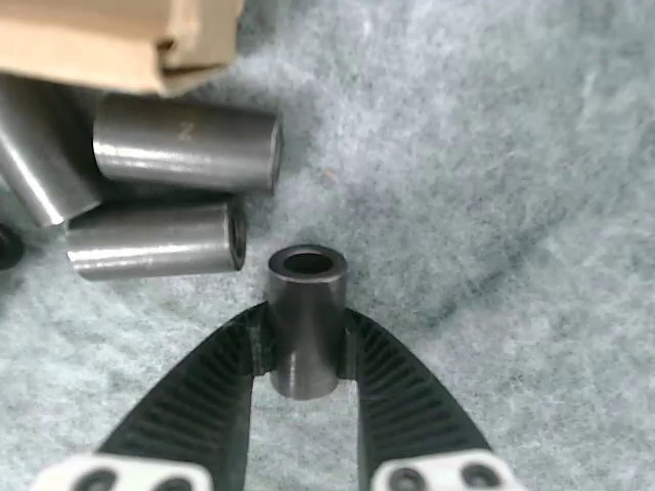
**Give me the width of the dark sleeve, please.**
0.017 metres.

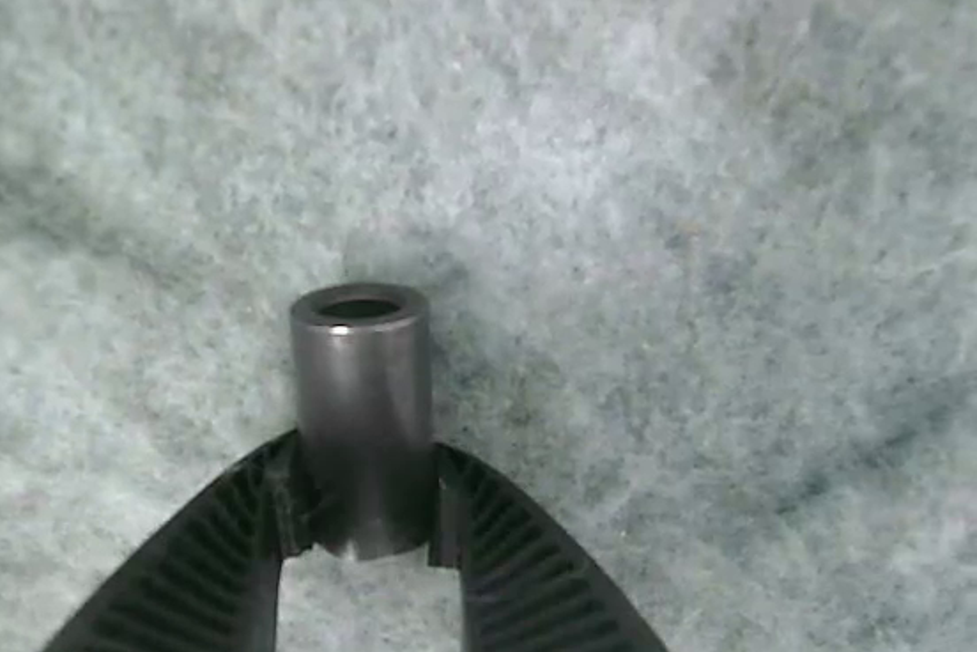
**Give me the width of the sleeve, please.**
0.018 metres.

